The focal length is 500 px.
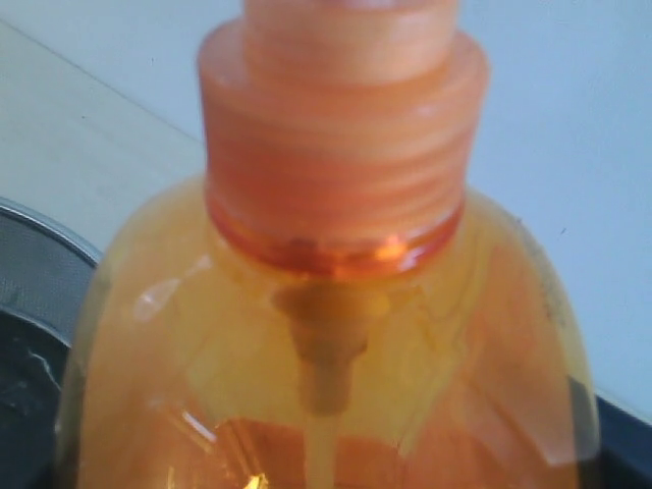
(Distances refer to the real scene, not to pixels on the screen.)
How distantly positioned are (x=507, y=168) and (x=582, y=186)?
47 mm

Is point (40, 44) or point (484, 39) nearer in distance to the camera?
point (484, 39)

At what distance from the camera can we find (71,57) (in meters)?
0.45

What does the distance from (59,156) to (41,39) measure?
0.547ft

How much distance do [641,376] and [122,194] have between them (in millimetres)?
400

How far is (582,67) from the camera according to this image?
0.983 ft

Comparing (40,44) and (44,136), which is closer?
(44,136)

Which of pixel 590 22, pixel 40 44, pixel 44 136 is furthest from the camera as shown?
pixel 40 44

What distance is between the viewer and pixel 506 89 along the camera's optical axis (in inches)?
12.71

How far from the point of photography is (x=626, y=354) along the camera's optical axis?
0.37 metres

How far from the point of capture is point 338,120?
371 millimetres

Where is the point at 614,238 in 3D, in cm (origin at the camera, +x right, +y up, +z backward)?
(19.3, -1.0, -33.8)

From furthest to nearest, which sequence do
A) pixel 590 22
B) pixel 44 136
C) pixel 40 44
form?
pixel 40 44 → pixel 44 136 → pixel 590 22

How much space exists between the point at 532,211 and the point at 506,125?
0.212 ft

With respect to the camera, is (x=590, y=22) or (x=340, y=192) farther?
(x=340, y=192)

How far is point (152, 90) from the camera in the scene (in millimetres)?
443

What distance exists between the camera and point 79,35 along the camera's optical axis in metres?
0.45

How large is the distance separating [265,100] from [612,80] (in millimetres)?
229

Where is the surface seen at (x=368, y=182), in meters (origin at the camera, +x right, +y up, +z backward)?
(0.033, 0.031, -0.379)

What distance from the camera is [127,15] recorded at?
16.46 inches

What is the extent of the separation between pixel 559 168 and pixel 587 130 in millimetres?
29

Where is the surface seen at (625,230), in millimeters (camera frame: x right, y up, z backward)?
(197, -5, -333)

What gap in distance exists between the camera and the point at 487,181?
14.09 inches
